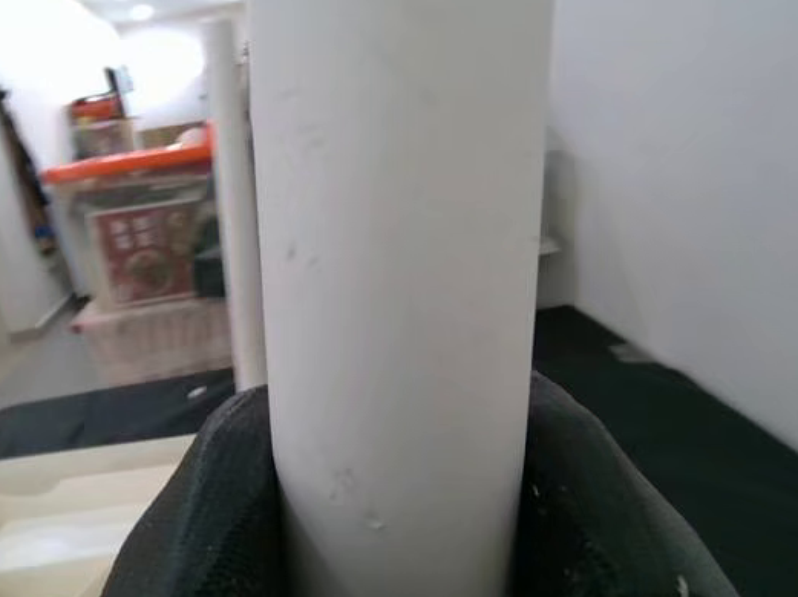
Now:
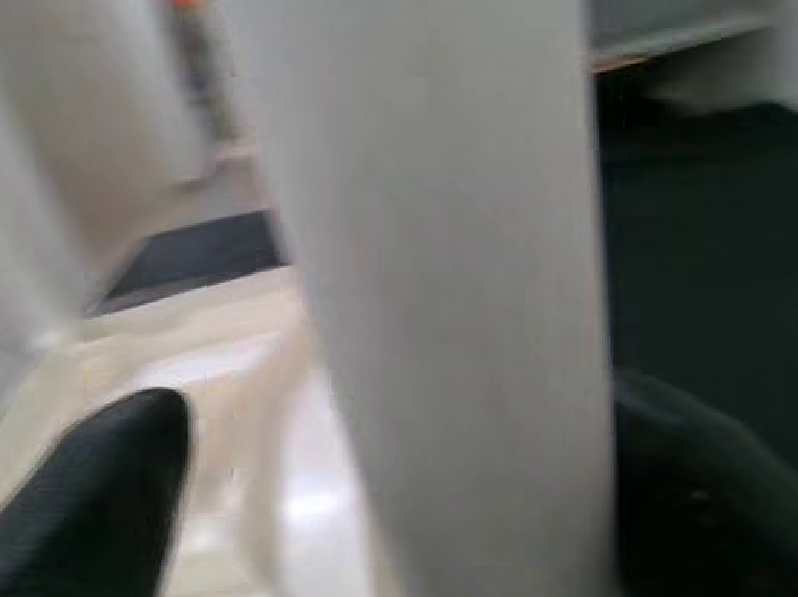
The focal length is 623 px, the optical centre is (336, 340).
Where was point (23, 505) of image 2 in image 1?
on the gripper
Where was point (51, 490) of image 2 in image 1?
on the gripper
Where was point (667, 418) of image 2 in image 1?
on the gripper
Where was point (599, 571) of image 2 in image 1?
on the gripper
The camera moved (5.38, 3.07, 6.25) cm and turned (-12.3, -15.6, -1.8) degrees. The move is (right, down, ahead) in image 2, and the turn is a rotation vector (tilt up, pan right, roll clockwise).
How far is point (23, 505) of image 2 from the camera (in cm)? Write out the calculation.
In image 1: it moves with the camera, so can't triangulate
Depth by eye ≈ 6.5 cm
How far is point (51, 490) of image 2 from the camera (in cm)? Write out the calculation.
In image 1: it moves with the camera, so can't triangulate
Depth by eye ≈ 6.7 cm
